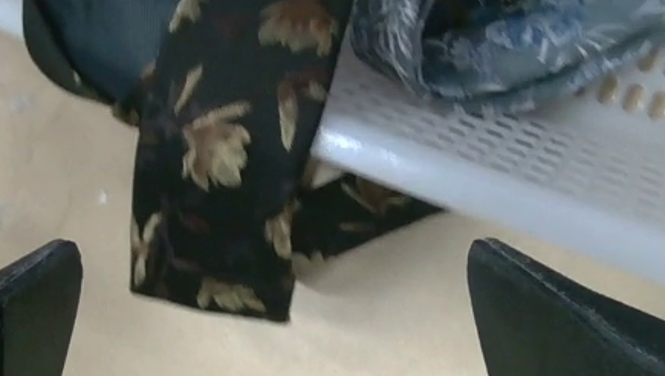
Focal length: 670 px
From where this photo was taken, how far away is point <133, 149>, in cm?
35.7 cm
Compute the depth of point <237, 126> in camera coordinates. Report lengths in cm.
21.0 cm
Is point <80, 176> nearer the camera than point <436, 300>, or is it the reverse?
Point <436, 300>
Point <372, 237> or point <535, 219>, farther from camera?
Point <372, 237>
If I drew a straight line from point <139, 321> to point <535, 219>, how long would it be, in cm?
24.5 cm
